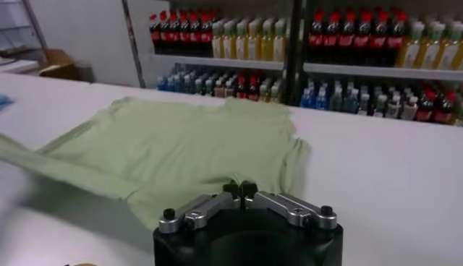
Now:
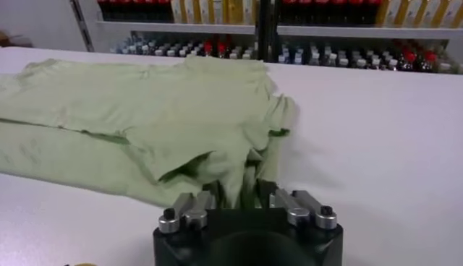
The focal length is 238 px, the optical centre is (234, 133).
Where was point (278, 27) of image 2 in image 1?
[305, 64]
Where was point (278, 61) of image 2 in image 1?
[303, 94]
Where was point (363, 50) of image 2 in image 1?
[385, 86]
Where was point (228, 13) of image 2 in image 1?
[260, 51]
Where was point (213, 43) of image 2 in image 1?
[246, 74]
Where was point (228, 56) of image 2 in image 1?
[258, 88]
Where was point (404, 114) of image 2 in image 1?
[394, 158]
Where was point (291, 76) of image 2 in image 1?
[310, 120]
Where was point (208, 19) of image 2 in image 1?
[243, 56]
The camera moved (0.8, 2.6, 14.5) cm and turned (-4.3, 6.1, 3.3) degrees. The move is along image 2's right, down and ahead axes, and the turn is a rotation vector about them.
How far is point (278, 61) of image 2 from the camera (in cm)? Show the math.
Same point in image 1: (303, 94)
Lens distortion: small
Without the rotation = (303, 94) rotated by (4.3, -6.1, -3.3) degrees = (274, 73)
Parallax in y = 73 - 61 = 12 px
Pixels from centre = 73 - 133 = -60 px
Depth = (focal length * move down - pixels from centre * move ahead) / parallax = (238 * 2.6 - (-60) * 14.5) / 12 = (618.8 - (-870)) / 12 = 1488.8 / 12 = 124.1 cm
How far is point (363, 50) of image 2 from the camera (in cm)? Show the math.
Same point in image 1: (385, 86)
Lens distortion: small
Without the rotation = (385, 86) rotated by (4.3, -6.1, -3.3) degrees = (351, 63)
Parallax in y = 63 - 50 = 13 px
Pixels from centre = 63 - 133 = -70 px
Depth = (focal length * move down - pixels from centre * move ahead) / parallax = (238 * 2.6 - (-70) * 14.5) / 13 = (618.8 - (-1015)) / 13 = 1633.8 / 13 = 125.7 cm
